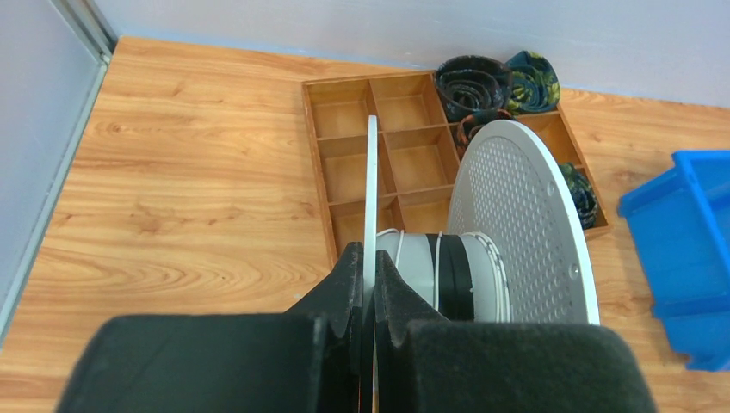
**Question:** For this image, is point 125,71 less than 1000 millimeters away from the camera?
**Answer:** yes

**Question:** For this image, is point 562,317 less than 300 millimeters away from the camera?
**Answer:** yes

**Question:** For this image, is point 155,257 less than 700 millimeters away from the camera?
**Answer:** yes

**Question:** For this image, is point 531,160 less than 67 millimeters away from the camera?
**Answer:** no

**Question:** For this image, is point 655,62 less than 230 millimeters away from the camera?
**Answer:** no

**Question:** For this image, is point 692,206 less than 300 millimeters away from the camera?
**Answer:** no

